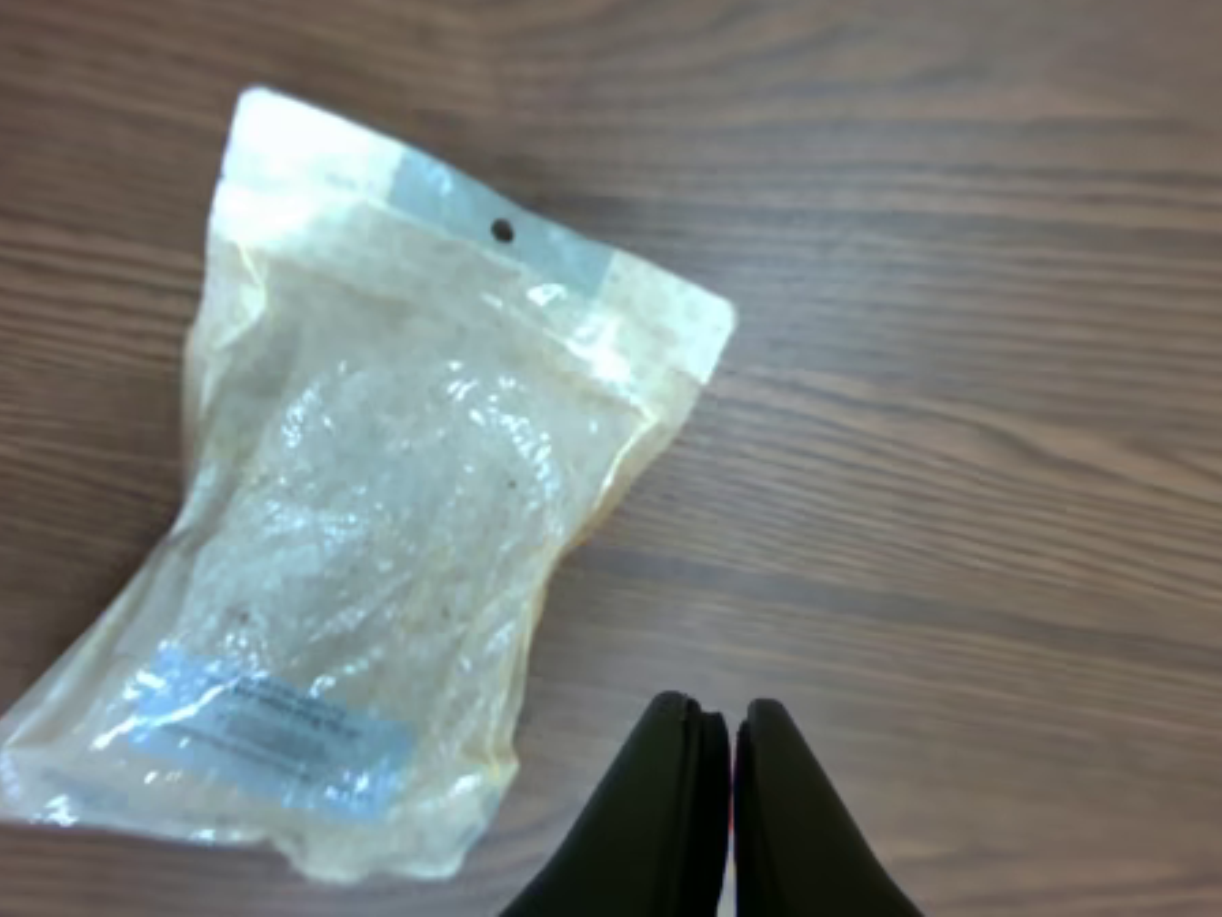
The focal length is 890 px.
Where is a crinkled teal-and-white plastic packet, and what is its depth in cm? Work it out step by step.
Location: (448, 361)
Edges: (216, 841), (494, 195)
Apparent span = √((494 − 216)² + (841 − 195)²) = 703 px
Physical span ≈ 21.1 cm
Depth = focal length × physical span / apparent span = 890 × 21.1 / 703 = 26.7 cm
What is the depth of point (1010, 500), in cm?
32.7
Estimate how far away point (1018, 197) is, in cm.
31.8
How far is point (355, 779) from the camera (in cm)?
26.5
